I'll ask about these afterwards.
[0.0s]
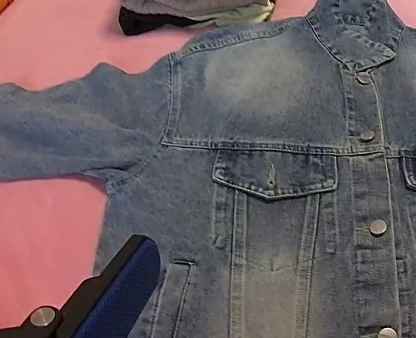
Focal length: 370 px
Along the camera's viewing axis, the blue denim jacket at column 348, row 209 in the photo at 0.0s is 13 inches out.
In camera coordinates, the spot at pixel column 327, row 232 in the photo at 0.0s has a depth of 13 inches.
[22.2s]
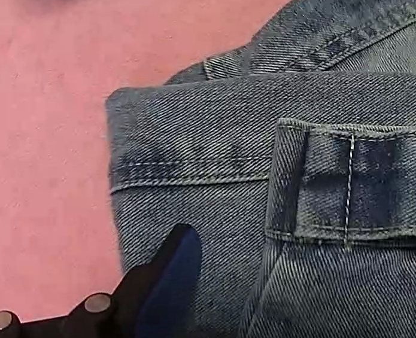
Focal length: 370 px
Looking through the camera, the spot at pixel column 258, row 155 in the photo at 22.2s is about 5 inches away.
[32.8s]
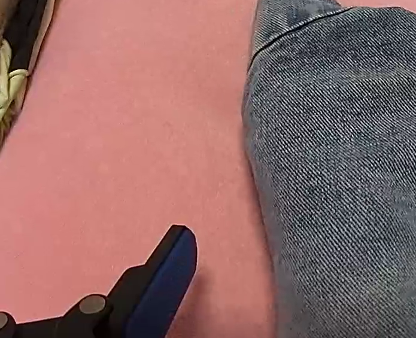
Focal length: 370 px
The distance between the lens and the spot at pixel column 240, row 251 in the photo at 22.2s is 4 inches.
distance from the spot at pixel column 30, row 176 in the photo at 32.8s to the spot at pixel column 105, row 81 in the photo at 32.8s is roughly 3 inches
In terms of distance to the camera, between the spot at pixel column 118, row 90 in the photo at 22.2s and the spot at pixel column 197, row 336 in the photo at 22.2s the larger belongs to the spot at pixel column 118, row 90 in the photo at 22.2s.
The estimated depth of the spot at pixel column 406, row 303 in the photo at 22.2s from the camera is 4 inches.
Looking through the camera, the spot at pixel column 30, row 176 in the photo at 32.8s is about 8 inches away.
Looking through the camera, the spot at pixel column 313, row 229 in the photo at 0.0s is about 13 inches away.
